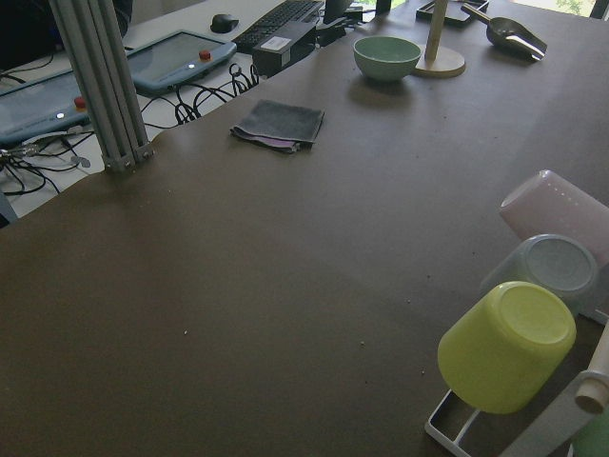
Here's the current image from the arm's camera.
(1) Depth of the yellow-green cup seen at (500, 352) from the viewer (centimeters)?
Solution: 27.7cm.
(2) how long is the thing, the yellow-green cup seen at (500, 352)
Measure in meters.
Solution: 0.094m.
